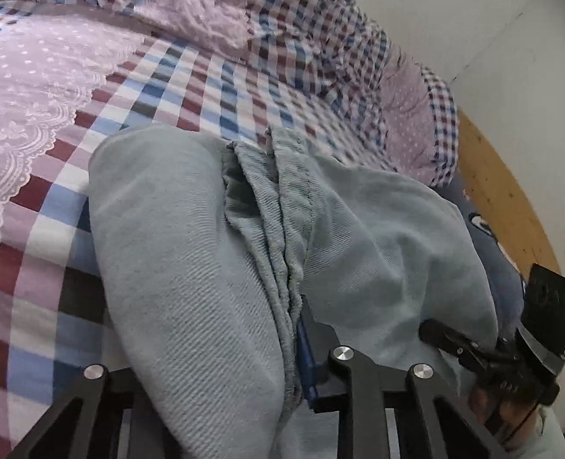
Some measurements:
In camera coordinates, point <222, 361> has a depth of 6.2cm.
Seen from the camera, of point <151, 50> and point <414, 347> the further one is point <151, 50>.
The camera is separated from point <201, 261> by 7.6cm.
